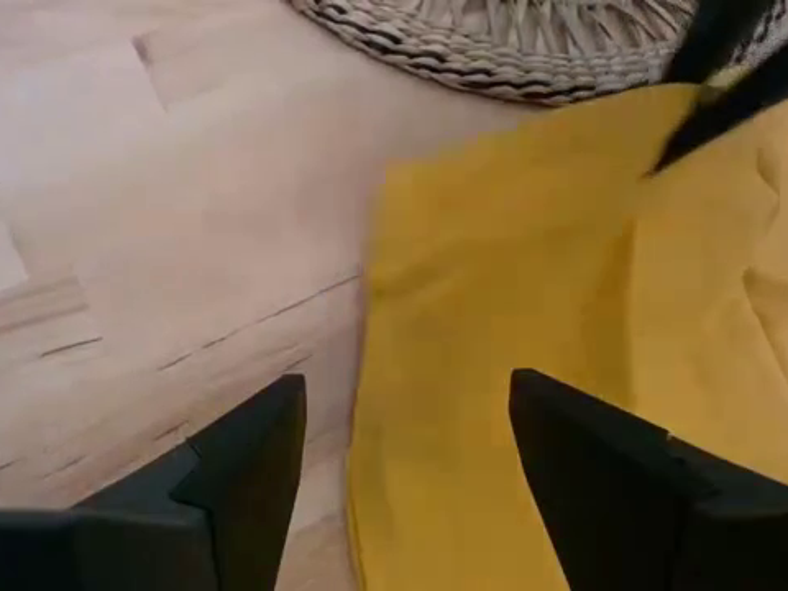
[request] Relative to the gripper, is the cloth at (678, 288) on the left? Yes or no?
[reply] no
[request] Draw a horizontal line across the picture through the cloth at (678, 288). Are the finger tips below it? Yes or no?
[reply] yes
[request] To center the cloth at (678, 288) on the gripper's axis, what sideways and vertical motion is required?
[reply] right: 138 millimeters; down: 24 millimeters
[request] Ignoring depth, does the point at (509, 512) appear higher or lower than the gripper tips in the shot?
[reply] lower
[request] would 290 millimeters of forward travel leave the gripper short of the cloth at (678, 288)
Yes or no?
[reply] no
